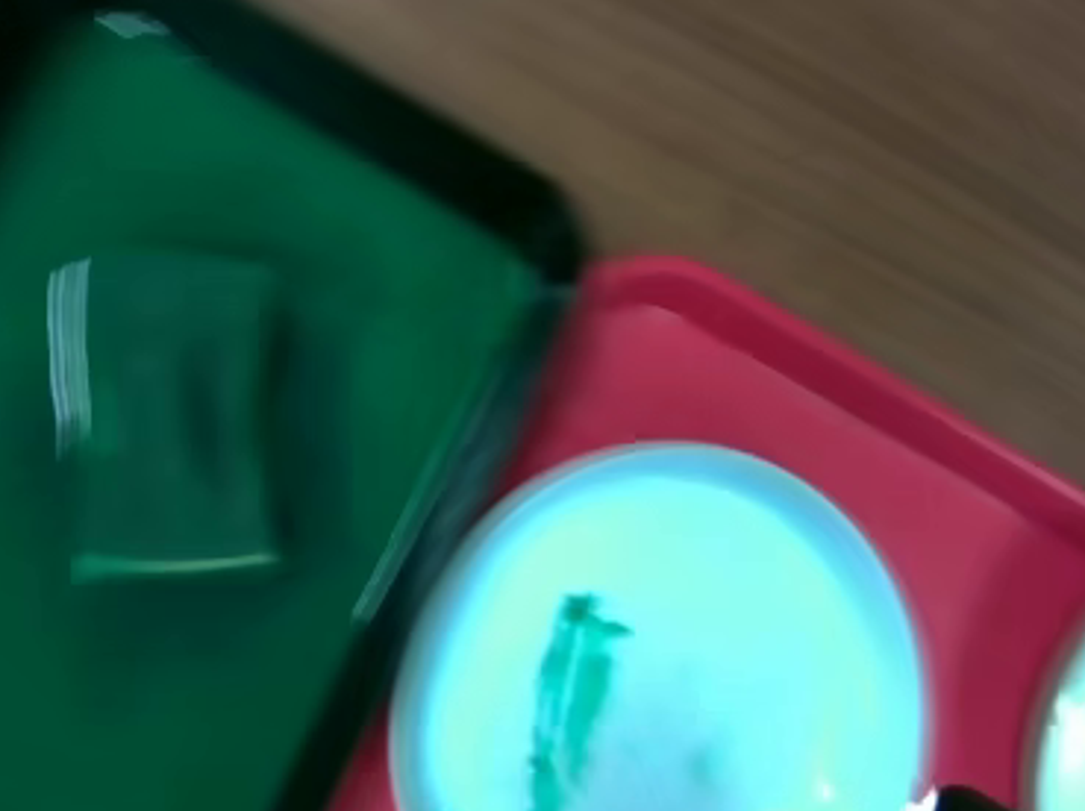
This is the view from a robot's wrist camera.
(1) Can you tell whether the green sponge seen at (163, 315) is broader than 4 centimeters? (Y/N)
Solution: Y
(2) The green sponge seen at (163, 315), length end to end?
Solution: close to 9.4 centimeters
